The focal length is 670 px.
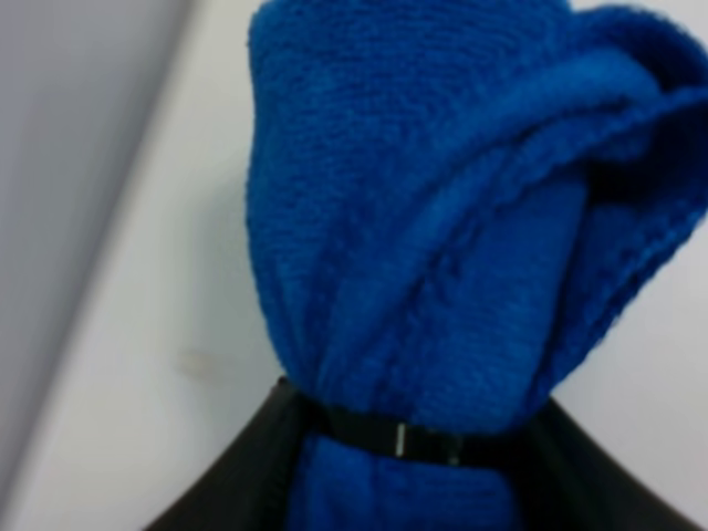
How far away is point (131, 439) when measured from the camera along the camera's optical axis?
176mm

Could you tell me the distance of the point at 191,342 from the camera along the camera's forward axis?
17.7 centimetres

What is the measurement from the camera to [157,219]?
18.2 centimetres

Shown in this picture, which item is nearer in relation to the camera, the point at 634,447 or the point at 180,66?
the point at 634,447

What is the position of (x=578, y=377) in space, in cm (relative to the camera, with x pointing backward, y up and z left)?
(-15.6, -2.5, -5.0)

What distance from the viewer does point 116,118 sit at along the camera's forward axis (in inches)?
7.45

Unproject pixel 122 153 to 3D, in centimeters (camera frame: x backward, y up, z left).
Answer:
(-18.7, 3.2, 6.6)

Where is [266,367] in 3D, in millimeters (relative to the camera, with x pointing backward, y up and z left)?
(-172, -25, 24)

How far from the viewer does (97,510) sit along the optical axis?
175mm

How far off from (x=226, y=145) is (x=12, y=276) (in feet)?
0.228

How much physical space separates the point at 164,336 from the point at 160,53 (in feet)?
0.261

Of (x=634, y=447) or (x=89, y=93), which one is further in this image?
(x=89, y=93)

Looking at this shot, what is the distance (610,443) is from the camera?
153 millimetres

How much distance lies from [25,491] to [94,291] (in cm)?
5.6

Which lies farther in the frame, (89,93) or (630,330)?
(89,93)

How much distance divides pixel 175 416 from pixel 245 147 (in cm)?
7.3

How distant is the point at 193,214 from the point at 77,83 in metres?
0.054

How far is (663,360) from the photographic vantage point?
0.501 feet

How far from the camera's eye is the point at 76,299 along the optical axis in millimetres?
184

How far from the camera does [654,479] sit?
15.1cm

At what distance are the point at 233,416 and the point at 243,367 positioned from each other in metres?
0.013
